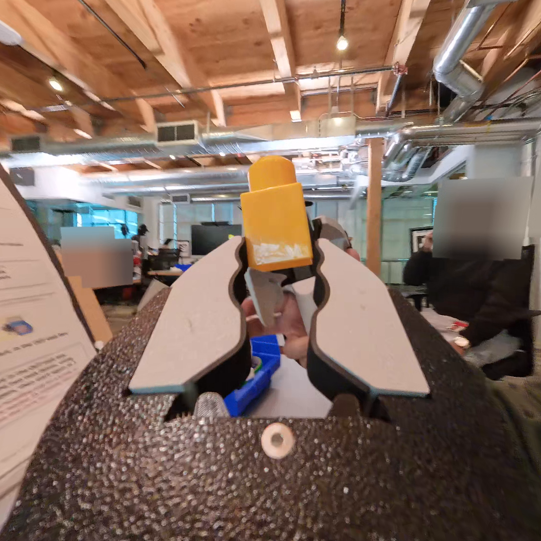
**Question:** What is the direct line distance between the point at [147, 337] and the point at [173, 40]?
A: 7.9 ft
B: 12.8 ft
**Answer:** B

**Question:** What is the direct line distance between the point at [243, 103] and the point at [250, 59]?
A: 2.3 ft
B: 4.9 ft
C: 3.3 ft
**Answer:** C

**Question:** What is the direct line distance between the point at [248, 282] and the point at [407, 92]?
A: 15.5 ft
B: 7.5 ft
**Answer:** A

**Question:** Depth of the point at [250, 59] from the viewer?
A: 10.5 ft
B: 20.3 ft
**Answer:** A

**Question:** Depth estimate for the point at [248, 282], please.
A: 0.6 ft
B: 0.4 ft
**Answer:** A

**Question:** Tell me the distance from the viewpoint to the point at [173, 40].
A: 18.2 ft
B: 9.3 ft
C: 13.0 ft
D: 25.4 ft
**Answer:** B

